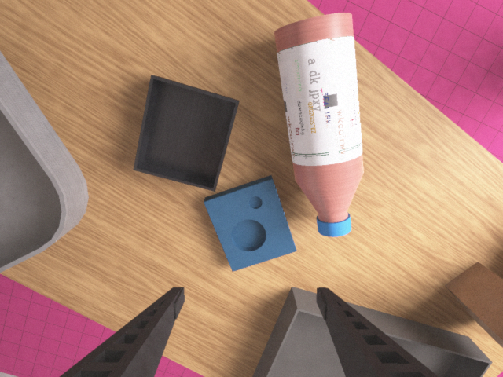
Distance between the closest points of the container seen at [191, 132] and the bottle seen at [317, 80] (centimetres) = 3.6
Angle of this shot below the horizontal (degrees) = 73
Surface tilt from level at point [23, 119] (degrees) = 90
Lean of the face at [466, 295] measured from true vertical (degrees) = 0
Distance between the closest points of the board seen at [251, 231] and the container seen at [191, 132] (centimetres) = 0.9
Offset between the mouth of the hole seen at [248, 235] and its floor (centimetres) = 0.8
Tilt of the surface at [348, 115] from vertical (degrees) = 61
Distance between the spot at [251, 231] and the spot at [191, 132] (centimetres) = 11.2
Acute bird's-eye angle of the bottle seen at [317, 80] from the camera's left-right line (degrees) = 80
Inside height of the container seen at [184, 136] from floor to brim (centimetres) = 2.2
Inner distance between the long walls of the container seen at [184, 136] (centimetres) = 6.8
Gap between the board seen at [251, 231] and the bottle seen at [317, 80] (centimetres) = 2.1
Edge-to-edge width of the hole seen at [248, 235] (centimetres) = 3.4
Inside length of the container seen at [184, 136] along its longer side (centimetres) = 7.7
